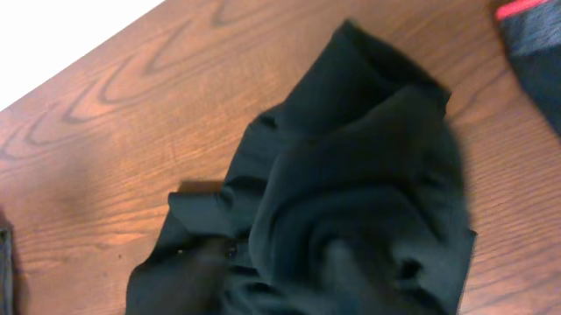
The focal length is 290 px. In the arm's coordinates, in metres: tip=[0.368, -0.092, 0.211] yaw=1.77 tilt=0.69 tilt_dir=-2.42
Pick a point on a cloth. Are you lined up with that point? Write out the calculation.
Cloth: pixel (529, 17)
Spot straight below the gripper: (358, 219)
Gap right in the picture ≈ 0.150 m
Gap up in the picture ≈ 0.174 m
Picture right, in the arm's axes = (cos(yaw), sin(yaw)) = (cos(1.77), sin(1.77)) = (-0.198, 0.980)
Picture up, in the arm's axes = (-sin(yaw), cos(yaw)) = (-0.980, -0.198)
Move = gap right × picture right + gap up × picture up = 0.150 × (-0.198, 0.980) + 0.174 × (-0.980, -0.198) = (-0.200, 0.113) m
Goal = tip + move = (0.368, -0.092) + (-0.200, 0.113) = (0.168, 0.021) m
Distance to move = √((-0.200)² + 0.113²) = 0.230 m
Lined up (within 0.02 m)? 0.230 ≥ 0.02, so no
